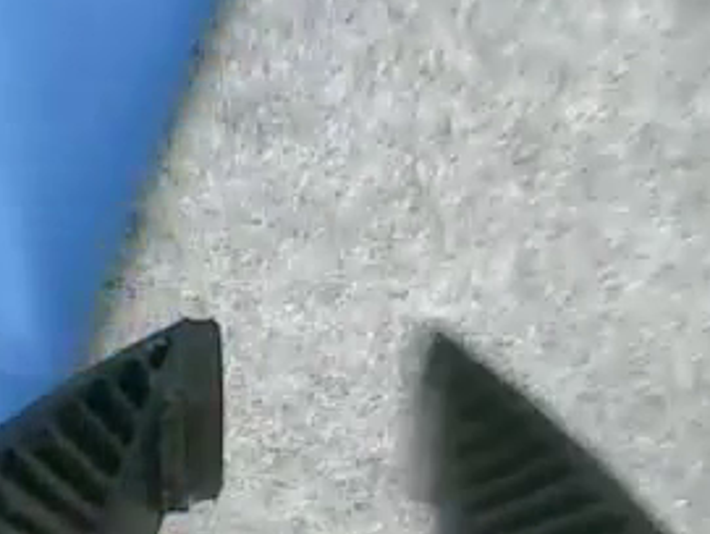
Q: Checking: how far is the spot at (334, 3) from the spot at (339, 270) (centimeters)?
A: 5
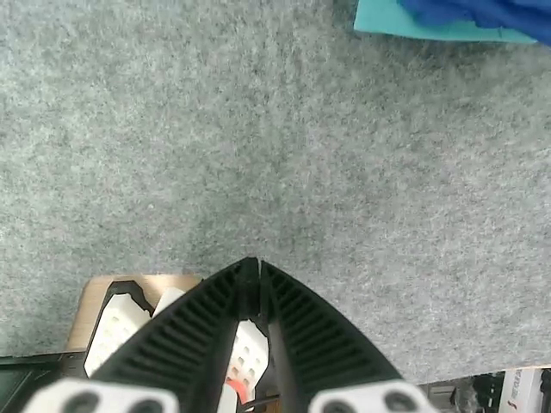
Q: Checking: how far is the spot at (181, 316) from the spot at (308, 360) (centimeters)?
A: 3
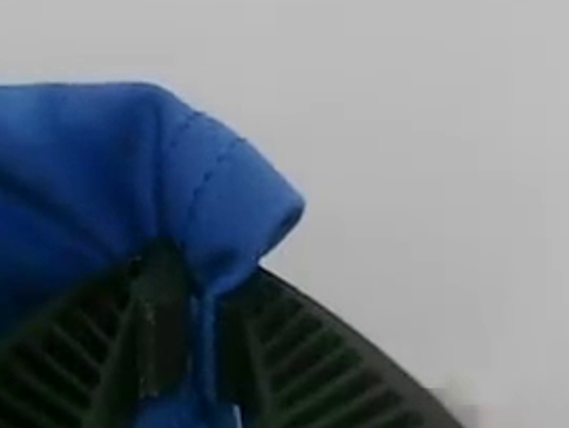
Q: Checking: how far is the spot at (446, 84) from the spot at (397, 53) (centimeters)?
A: 4
